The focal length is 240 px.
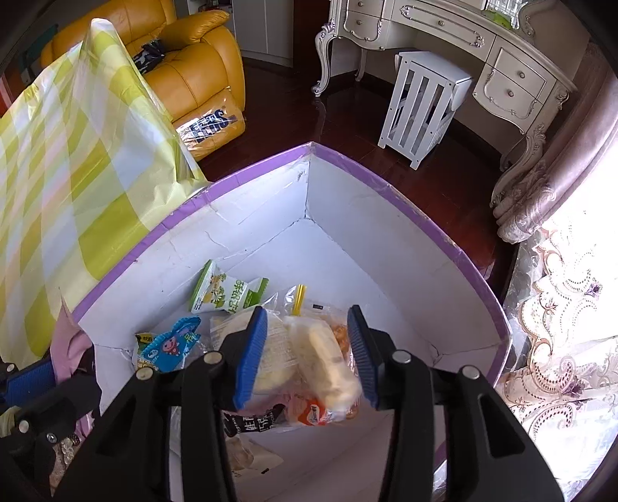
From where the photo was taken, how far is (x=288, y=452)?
174mm

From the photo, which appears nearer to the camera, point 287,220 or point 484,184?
point 287,220

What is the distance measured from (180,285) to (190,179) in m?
0.116

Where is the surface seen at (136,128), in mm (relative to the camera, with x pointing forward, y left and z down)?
(132, 135, -99)

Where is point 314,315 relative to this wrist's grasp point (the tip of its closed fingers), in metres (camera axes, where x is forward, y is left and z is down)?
(0.065, -0.004, 0.014)

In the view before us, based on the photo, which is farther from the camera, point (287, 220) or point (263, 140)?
point (263, 140)

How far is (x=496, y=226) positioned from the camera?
86.1 centimetres

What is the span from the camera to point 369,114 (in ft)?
3.792

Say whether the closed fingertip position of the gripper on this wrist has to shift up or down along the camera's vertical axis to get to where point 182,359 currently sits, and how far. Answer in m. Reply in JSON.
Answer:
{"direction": "down", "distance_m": 0.057}

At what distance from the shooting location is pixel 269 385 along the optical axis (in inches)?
6.52

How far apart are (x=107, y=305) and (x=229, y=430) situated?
152 millimetres

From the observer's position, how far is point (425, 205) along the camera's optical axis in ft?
2.920

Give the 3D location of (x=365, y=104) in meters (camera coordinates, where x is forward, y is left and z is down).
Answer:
(1.212, -0.350, -0.916)

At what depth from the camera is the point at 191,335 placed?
189mm

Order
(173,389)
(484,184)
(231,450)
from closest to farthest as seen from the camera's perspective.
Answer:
(173,389) < (231,450) < (484,184)

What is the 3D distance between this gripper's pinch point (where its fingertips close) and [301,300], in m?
0.052

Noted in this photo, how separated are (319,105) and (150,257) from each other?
4.403ft

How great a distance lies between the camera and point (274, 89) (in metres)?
1.262

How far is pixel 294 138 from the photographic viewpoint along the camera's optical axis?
102.6cm

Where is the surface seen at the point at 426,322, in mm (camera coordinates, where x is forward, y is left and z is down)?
(220, -123, 71)

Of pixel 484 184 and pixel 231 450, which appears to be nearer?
pixel 231 450

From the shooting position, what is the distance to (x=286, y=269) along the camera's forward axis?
261mm

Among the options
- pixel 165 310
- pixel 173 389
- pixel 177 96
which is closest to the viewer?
pixel 173 389

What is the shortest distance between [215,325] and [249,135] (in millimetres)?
1071

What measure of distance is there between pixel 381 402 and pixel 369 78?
1.803 m

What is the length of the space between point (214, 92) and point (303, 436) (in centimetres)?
104.9

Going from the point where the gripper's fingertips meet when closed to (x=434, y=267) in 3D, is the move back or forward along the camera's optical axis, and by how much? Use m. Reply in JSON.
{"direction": "forward", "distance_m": 0.049}
